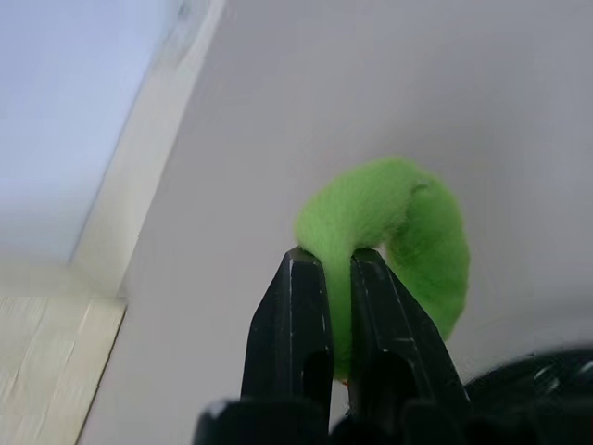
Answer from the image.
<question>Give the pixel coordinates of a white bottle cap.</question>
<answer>No white bottle cap in this image</answer>
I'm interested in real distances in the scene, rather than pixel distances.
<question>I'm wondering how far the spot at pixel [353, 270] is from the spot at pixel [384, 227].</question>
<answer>2.1 cm</answer>
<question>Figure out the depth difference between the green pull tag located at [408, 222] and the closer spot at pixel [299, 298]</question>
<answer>3.0 cm</answer>
